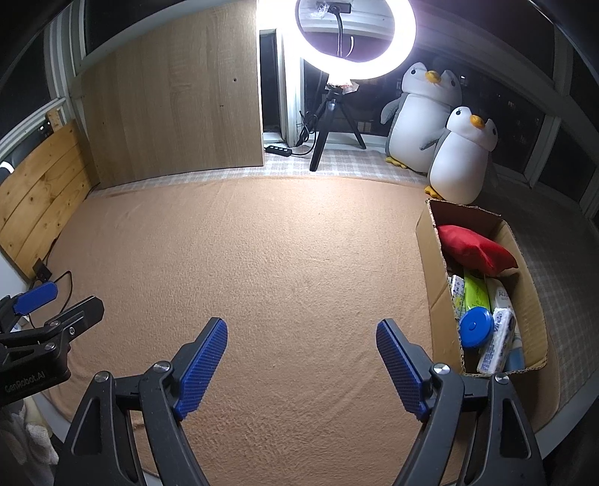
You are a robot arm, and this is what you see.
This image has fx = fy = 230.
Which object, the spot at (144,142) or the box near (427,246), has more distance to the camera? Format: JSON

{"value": "spot at (144,142)"}

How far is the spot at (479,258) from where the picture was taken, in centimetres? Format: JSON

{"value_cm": 23.1}

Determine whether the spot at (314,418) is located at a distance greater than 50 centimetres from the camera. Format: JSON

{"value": false}

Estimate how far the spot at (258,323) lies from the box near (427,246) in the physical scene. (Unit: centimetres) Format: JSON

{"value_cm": 24.8}

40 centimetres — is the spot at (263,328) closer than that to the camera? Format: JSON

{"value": true}

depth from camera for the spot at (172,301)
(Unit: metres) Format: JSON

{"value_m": 0.280}

